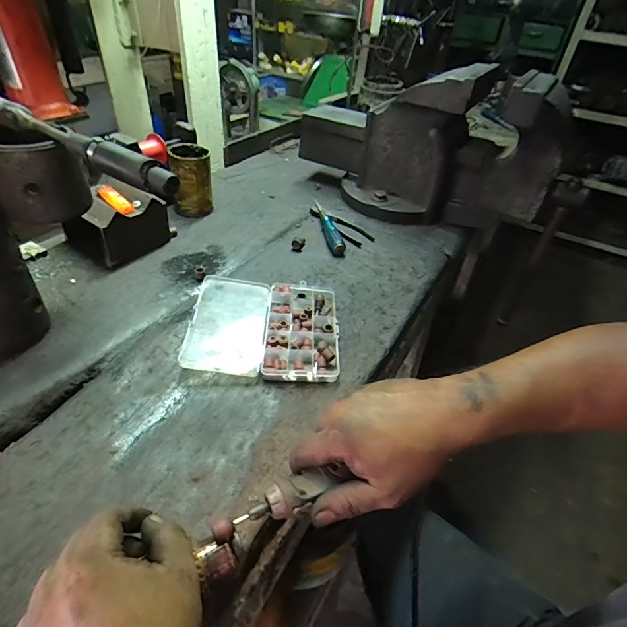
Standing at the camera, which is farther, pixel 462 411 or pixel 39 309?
pixel 39 309

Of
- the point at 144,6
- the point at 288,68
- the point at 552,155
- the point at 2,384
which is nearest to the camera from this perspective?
the point at 2,384

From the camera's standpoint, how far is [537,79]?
0.666m

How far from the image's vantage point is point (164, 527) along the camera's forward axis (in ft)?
0.962

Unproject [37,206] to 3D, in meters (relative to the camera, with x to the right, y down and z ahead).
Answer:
(-0.290, -0.113, 0.412)

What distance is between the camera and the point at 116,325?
1.710 feet

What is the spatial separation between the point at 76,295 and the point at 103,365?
14.6 cm

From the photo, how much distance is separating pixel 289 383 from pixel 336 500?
19.9cm

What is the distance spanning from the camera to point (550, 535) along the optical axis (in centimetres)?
118.6

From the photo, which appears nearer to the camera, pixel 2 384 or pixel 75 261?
pixel 2 384

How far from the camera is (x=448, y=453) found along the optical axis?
0.309m

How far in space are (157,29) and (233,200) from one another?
0.567 metres

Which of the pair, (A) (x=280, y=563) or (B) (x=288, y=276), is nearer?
(A) (x=280, y=563)

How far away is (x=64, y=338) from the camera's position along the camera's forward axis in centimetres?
50.2

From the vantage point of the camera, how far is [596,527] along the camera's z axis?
1.217 metres

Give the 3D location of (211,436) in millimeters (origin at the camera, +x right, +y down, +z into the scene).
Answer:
(-111, 134, 427)

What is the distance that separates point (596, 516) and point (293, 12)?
2224 millimetres

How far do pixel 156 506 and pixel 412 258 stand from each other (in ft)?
1.854

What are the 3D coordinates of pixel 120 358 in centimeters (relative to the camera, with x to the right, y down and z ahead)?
(-24.2, 5.6, 49.2)

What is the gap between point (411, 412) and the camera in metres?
0.320

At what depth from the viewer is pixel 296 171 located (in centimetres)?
102.3

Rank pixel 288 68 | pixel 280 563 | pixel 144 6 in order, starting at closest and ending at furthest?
pixel 280 563 < pixel 144 6 < pixel 288 68

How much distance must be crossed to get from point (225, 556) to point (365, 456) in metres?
0.134
